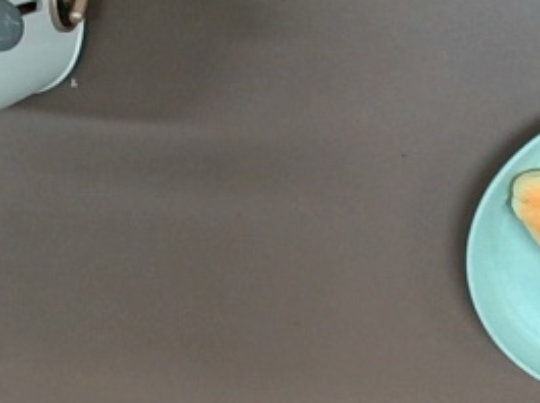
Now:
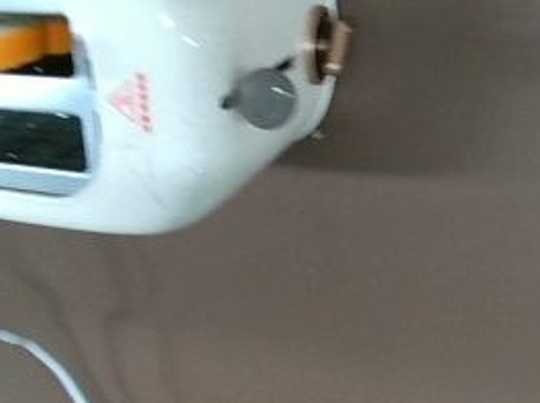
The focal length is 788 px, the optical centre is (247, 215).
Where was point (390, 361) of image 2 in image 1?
[143, 291]
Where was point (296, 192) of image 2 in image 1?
[58, 136]
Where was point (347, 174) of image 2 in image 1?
[101, 119]
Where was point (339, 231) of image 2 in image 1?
[96, 172]
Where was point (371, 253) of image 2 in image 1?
[124, 192]
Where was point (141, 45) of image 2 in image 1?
out of view
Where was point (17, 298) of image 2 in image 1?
out of view
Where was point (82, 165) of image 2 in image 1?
out of view
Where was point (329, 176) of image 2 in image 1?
[86, 121]
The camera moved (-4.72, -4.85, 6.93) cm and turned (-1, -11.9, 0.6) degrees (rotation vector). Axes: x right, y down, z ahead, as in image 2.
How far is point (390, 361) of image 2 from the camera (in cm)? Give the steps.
Match in image 1: (143, 291)
Lens distortion: small
Corrected for the turn = (143, 291) rotated by (1, 11.9, -0.6) degrees = (308, 277)
Shift in y = 277 − 361 = -84 px
Pixels from centre = 277 − 215 = 62 px
Depth = (focal length × move down − pixels from centre × move ahead) / shift = (788 × (-4.85) − 62 × 6.93) / (-84) = (-3821.8 − 429.66) / (-84) = -4251.46 / (-84) = 50.6 cm
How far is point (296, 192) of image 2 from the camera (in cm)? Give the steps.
Match in image 1: (58, 136)
Lens distortion: small
Corrected for the turn = (58, 136) rotated by (1, 11.9, -0.6) degrees = (224, 125)
Shift in x = 224 − 296 = -72 px
Pixels from centre = 224 − 247 = -23 px
Depth = (focal length × move right − pixels from centre × move ahead) / shift = (788 × (-4.72) − (-23) × 6.93) / (-72) = (-3719.36 − (-159.39)) / (-72) = -3559.97 / (-72) = 49.4 cm
